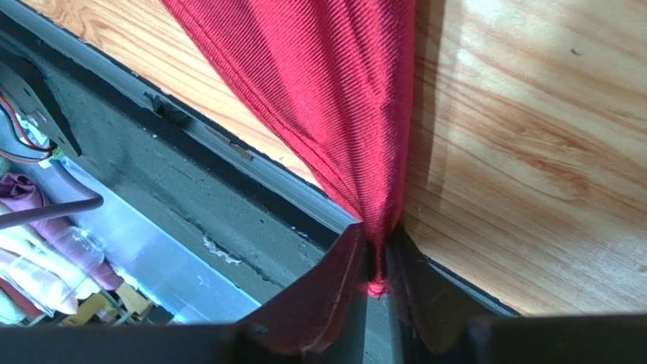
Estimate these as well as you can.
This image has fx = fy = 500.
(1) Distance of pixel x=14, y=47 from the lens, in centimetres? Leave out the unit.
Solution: 27.8
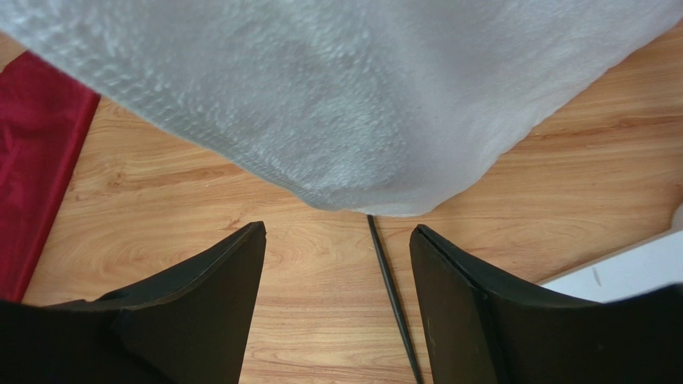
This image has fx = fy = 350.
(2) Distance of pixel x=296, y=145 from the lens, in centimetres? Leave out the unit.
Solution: 10.7
